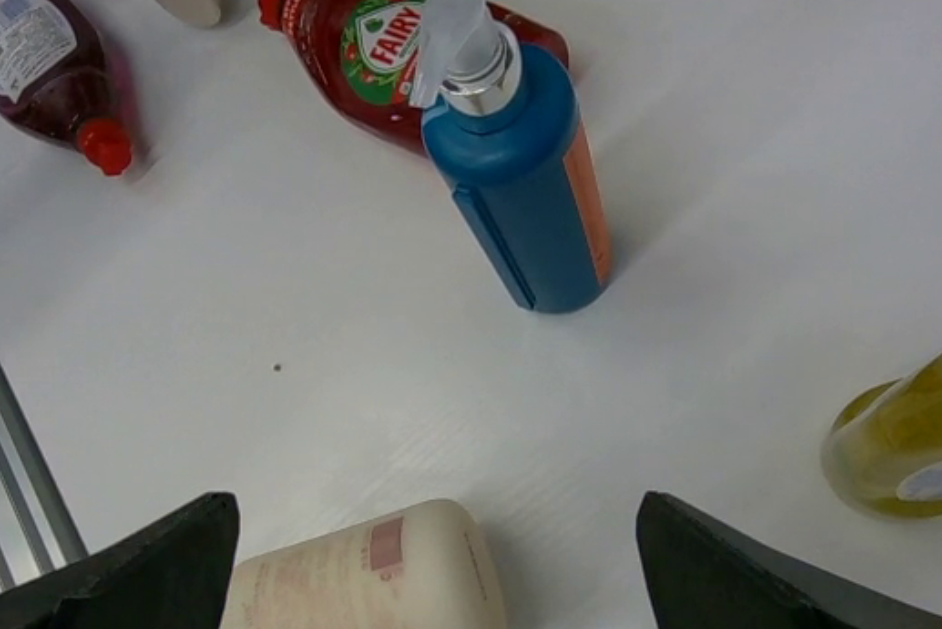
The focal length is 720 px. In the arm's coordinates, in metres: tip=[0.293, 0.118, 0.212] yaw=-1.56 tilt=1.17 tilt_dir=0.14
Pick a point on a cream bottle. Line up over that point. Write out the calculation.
Cream bottle: pixel (381, 609)
Going straight down, the gripper lands at: (564, 571)
Offset right in the picture: about -0.062 m
Offset up in the picture: about -0.018 m
Picture right, in the arm's axes = (cos(yaw), sin(yaw)) = (cos(-1.56), sin(-1.56)) = (0.011, -1.000)
Picture up, in the arm's axes = (-sin(yaw), cos(yaw)) = (1.000, 0.011)
Move = offset right * picture right + offset up * picture up = -0.062 * (0.011, -1.000) + (-0.018) * (1.000, 0.011) = (-0.019, 0.062) m
Goal = tip + move = (0.293, 0.118) + (-0.019, 0.062) = (0.274, 0.180) m
Distance to move = sqrt((-0.019)^2 + 0.062^2) = 0.065 m
Lined up already (within 0.02 m)? 0.065 >= 0.02, so no
